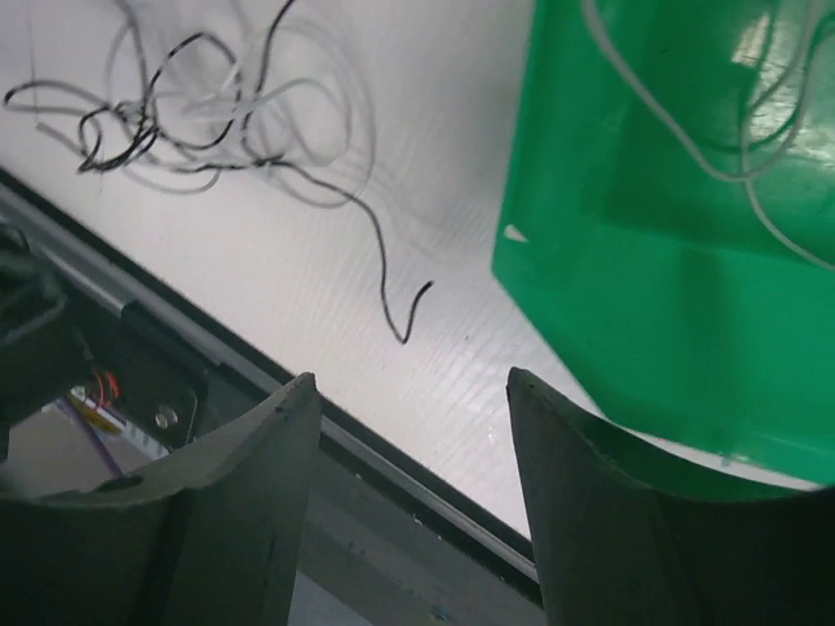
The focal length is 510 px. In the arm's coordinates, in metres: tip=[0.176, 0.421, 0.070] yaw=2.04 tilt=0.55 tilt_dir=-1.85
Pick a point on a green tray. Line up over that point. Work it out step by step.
Green tray: pixel (656, 283)
Spot straight below the gripper: (477, 297)
Error right in the picture ≈ 0.061 m
Error up in the picture ≈ 0.018 m
Picture right, in the arm's axes = (cos(yaw), sin(yaw)) = (cos(2.04), sin(2.04)) = (-0.452, 0.892)
Picture up, in the arm's axes = (-sin(yaw), cos(yaw)) = (-0.892, -0.452)
Move = error right × picture right + error up × picture up = 0.061 × (-0.452, 0.892) + 0.018 × (-0.892, -0.452) = (-0.044, 0.046) m
New position = tip + move = (0.176, 0.421) + (-0.044, 0.046) = (0.132, 0.467) m
Distance to move = √((-0.044)² + 0.046²) = 0.064 m
Lined up before moving (within 0.02 m)? 0.064 ≥ 0.02, so no
